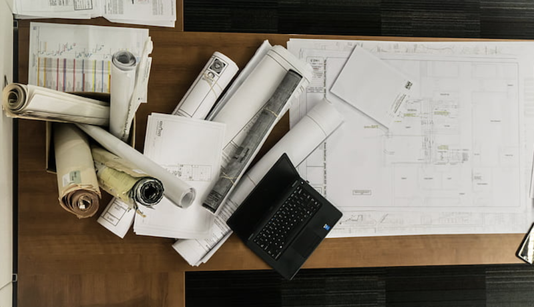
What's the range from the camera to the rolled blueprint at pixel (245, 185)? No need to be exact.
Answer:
around 246 centimetres
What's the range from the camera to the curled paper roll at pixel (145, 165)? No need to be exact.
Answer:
around 202 centimetres
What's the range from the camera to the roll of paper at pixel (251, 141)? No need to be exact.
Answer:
around 243 centimetres
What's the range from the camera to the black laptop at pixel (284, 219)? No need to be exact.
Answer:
around 245 centimetres
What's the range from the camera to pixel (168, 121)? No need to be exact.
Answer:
around 240 centimetres
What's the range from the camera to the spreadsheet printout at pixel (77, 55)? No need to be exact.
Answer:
around 242 centimetres
